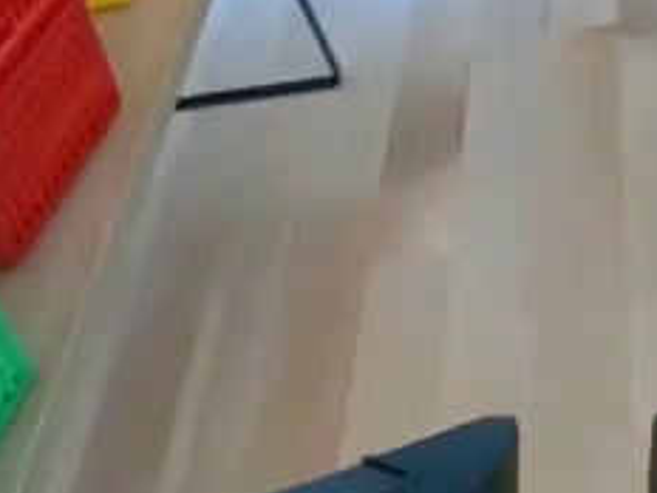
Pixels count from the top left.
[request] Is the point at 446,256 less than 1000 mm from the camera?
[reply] Yes
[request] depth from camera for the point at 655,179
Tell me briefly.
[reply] Roughly 488 mm.
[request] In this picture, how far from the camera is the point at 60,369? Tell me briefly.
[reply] Its depth is about 336 mm.
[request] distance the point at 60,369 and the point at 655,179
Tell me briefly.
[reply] ~320 mm
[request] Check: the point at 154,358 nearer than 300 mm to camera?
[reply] No
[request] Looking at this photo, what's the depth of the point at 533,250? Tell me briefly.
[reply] Close to 486 mm.
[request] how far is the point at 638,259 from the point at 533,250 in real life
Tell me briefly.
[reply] Close to 57 mm.
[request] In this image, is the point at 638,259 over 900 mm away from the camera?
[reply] No
